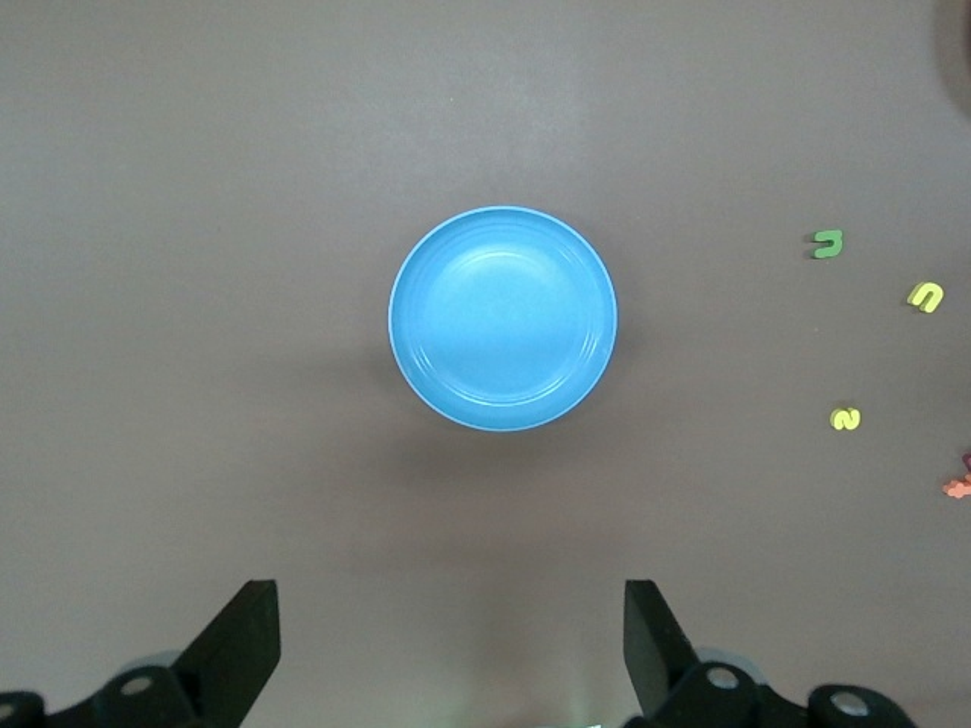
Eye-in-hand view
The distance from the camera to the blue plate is 52 cm.
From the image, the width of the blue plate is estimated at 20 cm.
